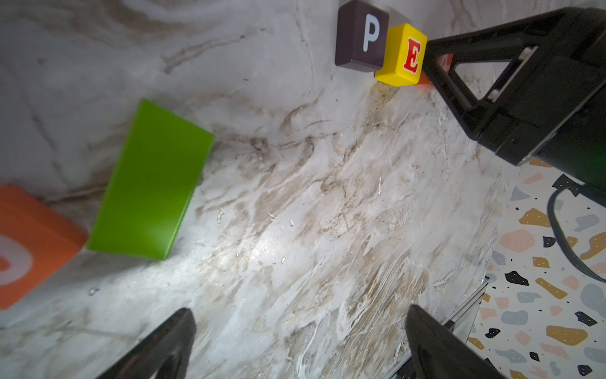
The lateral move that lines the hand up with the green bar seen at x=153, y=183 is 6.1 centimetres to the left.
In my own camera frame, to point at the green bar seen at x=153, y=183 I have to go up.
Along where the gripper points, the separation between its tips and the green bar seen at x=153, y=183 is 1.9 centimetres.
